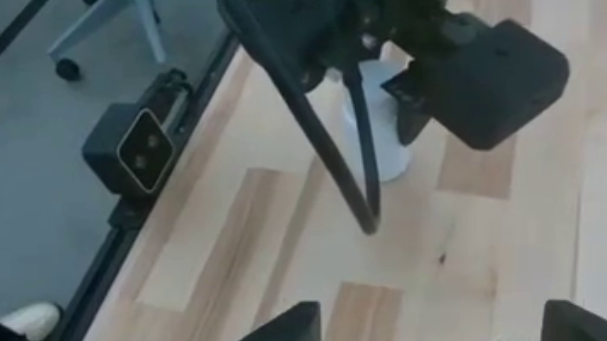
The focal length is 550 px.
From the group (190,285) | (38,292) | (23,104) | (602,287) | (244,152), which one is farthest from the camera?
(23,104)

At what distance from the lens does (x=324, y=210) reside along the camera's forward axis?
1.176 feet

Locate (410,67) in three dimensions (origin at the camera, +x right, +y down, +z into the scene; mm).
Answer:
(53, -50, 272)

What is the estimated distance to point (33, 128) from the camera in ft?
6.03

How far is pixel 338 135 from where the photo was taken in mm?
396

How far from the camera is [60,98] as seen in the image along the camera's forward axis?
74.89 inches

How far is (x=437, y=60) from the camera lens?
0.25 metres

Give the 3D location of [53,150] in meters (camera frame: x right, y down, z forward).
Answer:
(-0.724, -0.051, 1.750)

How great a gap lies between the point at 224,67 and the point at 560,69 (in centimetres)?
29.5

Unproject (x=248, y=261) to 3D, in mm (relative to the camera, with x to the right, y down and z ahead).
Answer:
(-33, 57, 346)

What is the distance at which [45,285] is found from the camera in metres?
1.44

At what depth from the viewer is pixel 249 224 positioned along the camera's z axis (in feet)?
1.19

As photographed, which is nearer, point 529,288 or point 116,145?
point 529,288

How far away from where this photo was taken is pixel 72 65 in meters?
1.92

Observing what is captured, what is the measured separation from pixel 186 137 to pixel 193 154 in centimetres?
1.8

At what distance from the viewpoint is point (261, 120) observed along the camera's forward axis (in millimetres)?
422

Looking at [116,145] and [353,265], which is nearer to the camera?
[353,265]

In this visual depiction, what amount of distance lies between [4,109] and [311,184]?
1.82 m

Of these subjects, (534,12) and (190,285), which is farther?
(534,12)

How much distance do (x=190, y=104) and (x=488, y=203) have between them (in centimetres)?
24.0

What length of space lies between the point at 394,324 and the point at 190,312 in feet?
0.40

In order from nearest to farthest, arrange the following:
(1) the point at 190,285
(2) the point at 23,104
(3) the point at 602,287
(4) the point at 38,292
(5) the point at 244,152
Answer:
(3) the point at 602,287, (1) the point at 190,285, (5) the point at 244,152, (4) the point at 38,292, (2) the point at 23,104

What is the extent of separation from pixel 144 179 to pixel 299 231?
0.352 ft
